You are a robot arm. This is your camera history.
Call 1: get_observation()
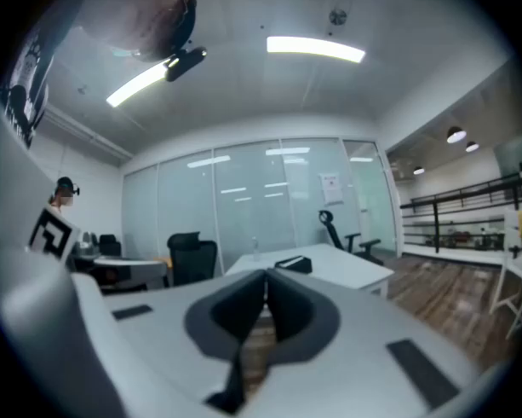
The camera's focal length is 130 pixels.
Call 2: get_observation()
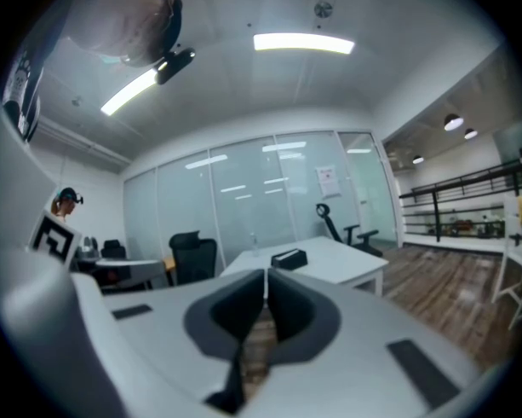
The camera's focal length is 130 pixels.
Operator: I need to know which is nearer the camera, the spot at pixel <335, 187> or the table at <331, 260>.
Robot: the table at <331, 260>
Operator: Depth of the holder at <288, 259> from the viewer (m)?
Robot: 0.75 metres
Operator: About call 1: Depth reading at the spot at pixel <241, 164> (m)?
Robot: 1.89 metres
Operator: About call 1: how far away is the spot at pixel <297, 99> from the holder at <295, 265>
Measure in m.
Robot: 2.80 metres
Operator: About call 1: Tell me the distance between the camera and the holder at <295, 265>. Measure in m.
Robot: 0.72 metres
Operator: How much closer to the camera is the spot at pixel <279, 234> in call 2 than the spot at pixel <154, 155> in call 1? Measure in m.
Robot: 0.28 metres
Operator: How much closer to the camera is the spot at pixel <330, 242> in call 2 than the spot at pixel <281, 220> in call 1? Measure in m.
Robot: 0.63 metres
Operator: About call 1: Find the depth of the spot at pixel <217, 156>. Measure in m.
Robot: 1.93 metres
